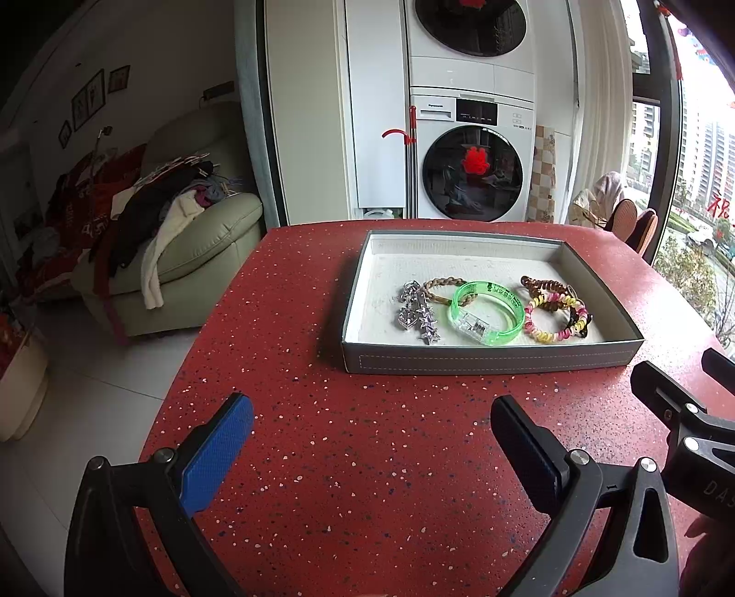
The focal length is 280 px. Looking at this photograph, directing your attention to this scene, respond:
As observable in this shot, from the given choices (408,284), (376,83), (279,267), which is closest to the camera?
(408,284)

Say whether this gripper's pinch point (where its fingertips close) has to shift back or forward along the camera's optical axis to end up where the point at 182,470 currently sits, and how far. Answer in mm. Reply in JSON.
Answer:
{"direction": "back", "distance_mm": 74}

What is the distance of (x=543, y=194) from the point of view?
119.2 cm

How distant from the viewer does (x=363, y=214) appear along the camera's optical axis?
1.368 m

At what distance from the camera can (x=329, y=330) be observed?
0.274 metres

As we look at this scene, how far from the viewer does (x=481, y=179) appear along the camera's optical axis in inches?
45.30

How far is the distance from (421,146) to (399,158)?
0.410 feet

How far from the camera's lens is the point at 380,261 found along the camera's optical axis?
1.197 feet

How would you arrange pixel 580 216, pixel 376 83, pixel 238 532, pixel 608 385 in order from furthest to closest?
1. pixel 376 83
2. pixel 580 216
3. pixel 608 385
4. pixel 238 532

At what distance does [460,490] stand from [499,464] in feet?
0.107

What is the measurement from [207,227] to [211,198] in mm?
225

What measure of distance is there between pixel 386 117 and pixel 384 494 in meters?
1.337

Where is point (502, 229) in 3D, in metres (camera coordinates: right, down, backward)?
(0.239, -0.153, -0.458)

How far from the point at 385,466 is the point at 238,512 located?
10.5 centimetres

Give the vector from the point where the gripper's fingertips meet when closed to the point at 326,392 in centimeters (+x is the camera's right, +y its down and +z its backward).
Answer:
(-3.5, 2.7, -8.6)

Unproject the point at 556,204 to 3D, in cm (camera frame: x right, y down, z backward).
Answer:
(105.1, -61.9, -126.4)

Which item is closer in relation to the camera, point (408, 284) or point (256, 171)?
point (408, 284)

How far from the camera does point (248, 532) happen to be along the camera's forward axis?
12.8 centimetres

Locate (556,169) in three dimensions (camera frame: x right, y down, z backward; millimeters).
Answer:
(1015, -793, -1157)

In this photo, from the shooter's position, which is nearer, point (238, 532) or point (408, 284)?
point (238, 532)

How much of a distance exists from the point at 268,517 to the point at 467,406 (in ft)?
0.529

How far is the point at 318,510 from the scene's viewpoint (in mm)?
143

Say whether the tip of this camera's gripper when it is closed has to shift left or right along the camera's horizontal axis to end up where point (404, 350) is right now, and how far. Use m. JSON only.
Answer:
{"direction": "right", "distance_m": 0.024}

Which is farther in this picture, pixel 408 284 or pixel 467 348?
pixel 408 284

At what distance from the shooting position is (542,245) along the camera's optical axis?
345mm

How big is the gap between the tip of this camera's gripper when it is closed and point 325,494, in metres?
0.087

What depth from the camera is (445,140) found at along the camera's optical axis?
1062mm
